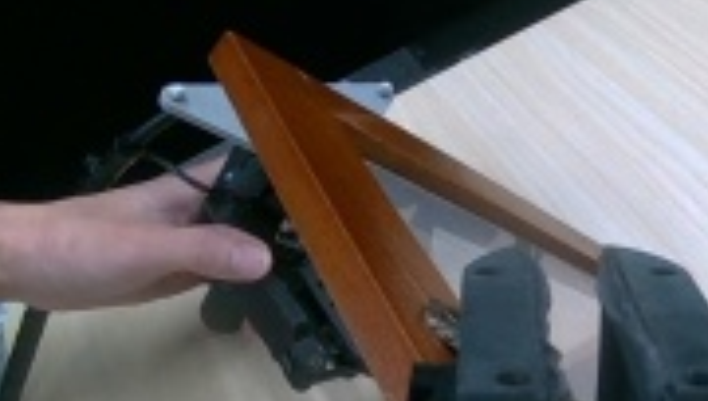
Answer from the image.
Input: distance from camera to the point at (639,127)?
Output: Looks like 46.3 centimetres.
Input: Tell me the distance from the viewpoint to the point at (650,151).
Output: Somewhere near 44.6 centimetres.
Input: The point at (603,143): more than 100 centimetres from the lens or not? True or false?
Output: false
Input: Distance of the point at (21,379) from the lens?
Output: 47.7 centimetres from the camera.
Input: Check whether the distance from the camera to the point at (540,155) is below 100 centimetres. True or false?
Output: true
